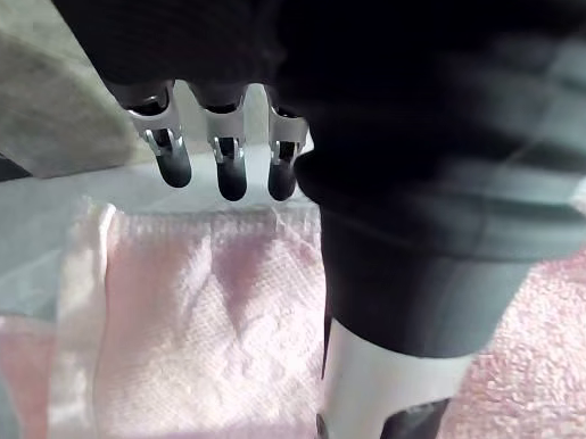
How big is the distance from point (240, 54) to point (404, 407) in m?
0.083

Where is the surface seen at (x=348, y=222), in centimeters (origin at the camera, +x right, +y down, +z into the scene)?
(1.0, 0.1, 6.3)

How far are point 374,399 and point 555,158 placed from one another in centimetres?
5.6

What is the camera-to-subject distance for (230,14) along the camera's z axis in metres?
0.064

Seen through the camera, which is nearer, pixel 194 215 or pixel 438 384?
pixel 438 384

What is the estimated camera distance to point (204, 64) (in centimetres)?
8.2

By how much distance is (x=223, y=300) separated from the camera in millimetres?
144

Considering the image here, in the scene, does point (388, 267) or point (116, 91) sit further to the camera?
point (116, 91)

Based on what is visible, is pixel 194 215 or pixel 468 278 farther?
pixel 194 215

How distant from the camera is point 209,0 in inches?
2.49

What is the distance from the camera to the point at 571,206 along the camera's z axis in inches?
2.36

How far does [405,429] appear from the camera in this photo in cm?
7.2

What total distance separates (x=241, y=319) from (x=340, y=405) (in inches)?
2.85

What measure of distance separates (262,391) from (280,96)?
11.3 centimetres

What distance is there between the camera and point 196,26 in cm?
7.1

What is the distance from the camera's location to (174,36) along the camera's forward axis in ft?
0.246

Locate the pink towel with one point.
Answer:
[209, 356]

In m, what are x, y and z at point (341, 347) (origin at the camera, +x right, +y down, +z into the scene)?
(0.011, 0.028, 0.073)
